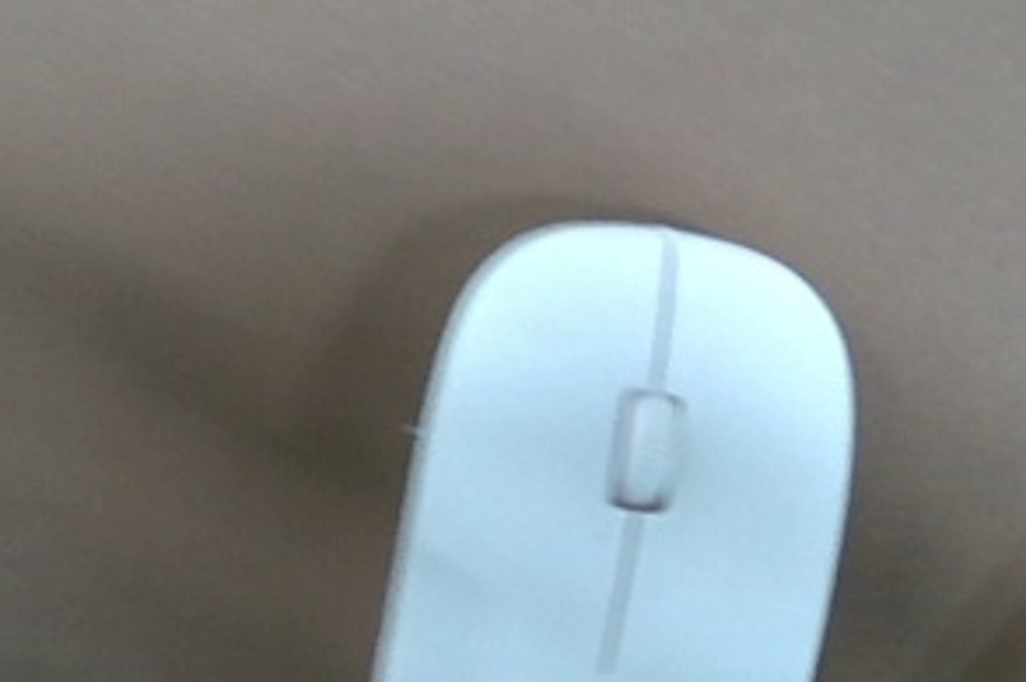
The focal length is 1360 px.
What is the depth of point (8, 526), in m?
0.200
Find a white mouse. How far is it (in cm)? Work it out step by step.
Position in the image: (628, 501)
Edge pixels: (400, 551), (820, 629)
Apparent size = √((820 − 400)² + (629 − 551)²) = 427 px
Physical size ≈ 5.8 cm
Depth = focal length × physical size ÷ apparent size = 1360 × 5.8 ÷ 427 = 18.5 cm
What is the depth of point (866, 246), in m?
0.188
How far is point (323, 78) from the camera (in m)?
0.182
